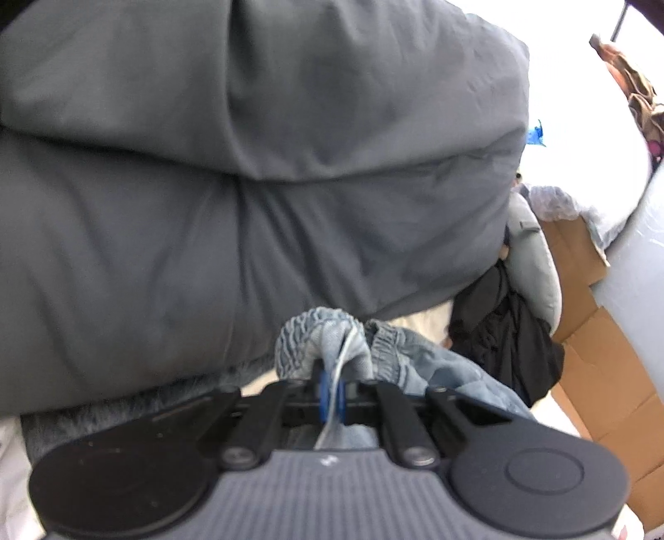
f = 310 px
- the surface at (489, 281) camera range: 0.434 m.
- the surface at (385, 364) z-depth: 0.323 m.
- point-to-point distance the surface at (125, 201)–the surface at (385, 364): 0.284 m.
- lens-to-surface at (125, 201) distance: 0.138 m.
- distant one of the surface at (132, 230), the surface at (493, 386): The surface at (493, 386).
